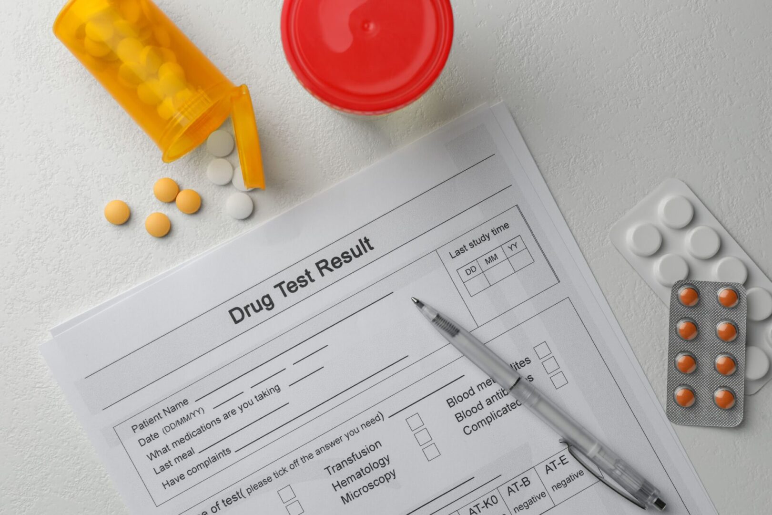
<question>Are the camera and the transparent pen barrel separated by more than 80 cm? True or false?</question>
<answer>false</answer>
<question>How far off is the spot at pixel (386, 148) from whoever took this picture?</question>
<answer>The range from the camera to the spot at pixel (386, 148) is 33.2 cm.</answer>
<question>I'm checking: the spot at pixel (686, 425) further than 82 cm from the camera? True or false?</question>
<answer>false</answer>
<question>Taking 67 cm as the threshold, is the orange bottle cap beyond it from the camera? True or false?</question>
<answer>false</answer>
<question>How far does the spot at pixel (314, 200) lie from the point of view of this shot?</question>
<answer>From the viewpoint of this photo, the spot at pixel (314, 200) is 32.9 cm away.</answer>
